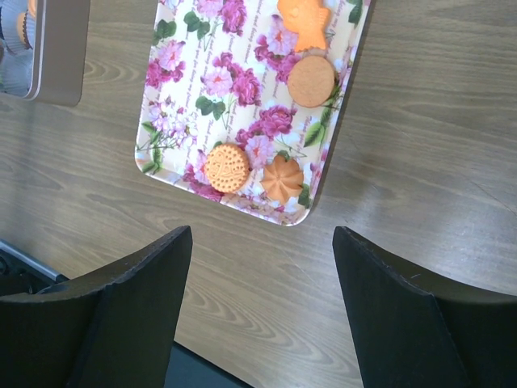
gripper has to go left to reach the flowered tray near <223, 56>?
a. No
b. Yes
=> b.
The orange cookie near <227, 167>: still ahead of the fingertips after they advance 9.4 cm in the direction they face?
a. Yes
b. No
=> a.
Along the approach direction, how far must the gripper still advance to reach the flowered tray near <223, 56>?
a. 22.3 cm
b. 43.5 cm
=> a.
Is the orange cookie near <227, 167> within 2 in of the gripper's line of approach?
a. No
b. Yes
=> a.
